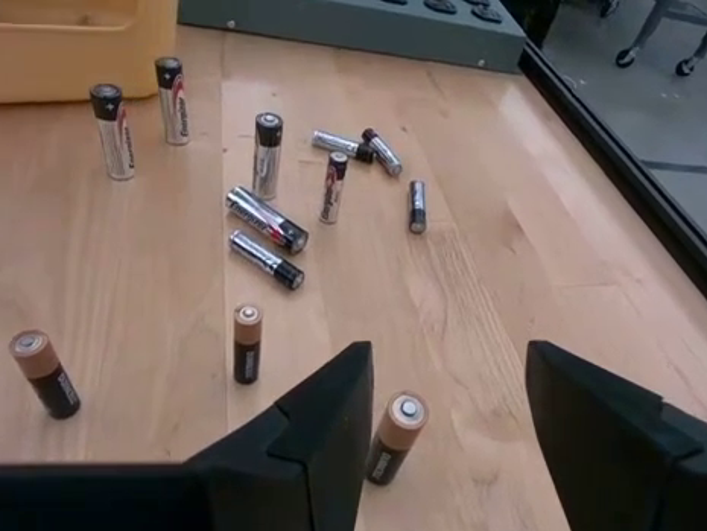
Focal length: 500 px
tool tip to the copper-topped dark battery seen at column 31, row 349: 132 mm
